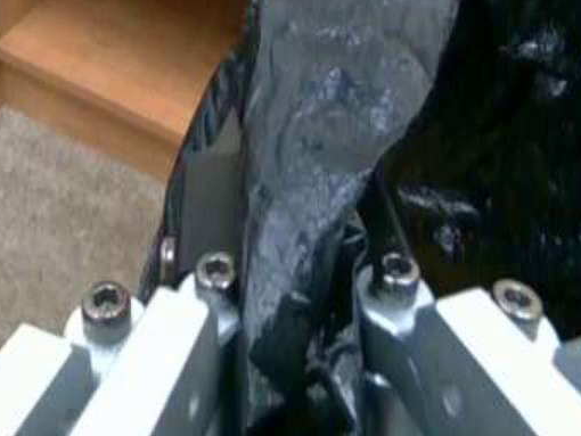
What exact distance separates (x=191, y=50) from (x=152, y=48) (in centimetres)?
5.0

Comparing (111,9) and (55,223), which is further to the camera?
(111,9)

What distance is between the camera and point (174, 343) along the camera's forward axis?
0.084 m

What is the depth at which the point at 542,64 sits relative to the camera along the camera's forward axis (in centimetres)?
20.2

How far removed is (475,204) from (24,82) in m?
0.533

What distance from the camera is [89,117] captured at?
1.957 ft

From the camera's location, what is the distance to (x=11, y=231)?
1.705 ft

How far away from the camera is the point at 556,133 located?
213 mm

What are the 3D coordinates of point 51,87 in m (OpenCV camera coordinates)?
(-0.265, -0.108, 0.585)

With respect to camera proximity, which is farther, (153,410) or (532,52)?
(532,52)

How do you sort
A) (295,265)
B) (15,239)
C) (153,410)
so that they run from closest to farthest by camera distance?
(153,410), (295,265), (15,239)

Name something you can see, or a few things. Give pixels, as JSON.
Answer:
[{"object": "folded-over black bag", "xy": [403, 43]}]

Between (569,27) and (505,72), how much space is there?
2.2 centimetres

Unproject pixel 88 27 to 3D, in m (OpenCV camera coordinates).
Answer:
(-0.241, -0.169, 0.627)

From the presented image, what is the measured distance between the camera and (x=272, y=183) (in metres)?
0.101

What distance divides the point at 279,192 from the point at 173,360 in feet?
0.100

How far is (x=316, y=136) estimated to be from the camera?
103 mm

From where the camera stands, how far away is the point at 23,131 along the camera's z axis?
23.44 inches
